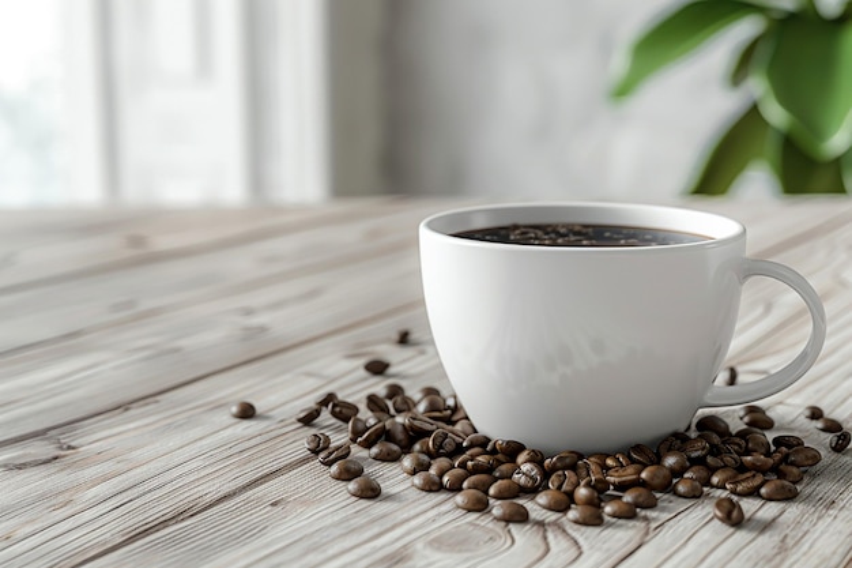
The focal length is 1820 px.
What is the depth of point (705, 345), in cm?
48.8
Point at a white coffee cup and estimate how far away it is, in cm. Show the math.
Position in the image: (594, 323)
Edges: (428, 315), (822, 331)
Apparent size = sqrt((822 - 428)^2 + (331 - 315)^2) = 394 px
Real size ≈ 10.5 cm
Depth = focal length * real size / apparent size = 1820 * 10.5 / 394 = 48.5 cm
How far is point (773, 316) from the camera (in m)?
0.651
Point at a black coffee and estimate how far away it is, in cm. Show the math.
Position in the image: (581, 234)
Edges: (453, 234), (707, 237)
Apparent size = sqrt((707 - 453)^2 + (237 - 234)^2) = 254 px
Real size ≈ 7.2 cm
Depth = focal length * real size / apparent size = 1820 * 7.2 / 254 = 51.6 cm
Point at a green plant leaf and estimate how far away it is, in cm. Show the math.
Position in the image: (732, 154)
Edges: (702, 194), (761, 116)
Apparent size = sqrt((761 - 702)^2 + (194 - 116)^2) = 98 px
Real size ≈ 6.8 cm
Depth = focal length * real size / apparent size = 1820 * 6.8 / 98 = 126.3 cm
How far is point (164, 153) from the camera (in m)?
1.542
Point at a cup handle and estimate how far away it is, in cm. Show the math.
Position in the image: (795, 364)
Edges: (751, 401), (800, 275)
Apparent size = sqrt((800 - 751)^2 + (401 - 275)^2) = 135 px
Real size ≈ 3.7 cm
Depth = focal length * real size / apparent size = 1820 * 3.7 / 135 = 49.9 cm
